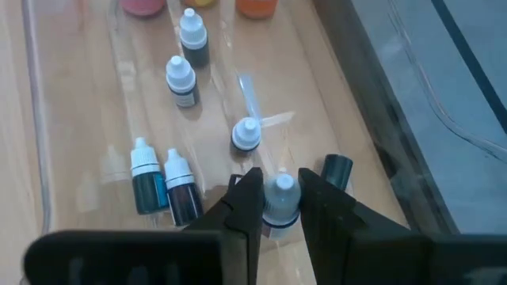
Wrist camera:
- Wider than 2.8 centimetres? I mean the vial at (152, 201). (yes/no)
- no
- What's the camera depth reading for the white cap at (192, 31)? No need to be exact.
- 14 centimetres
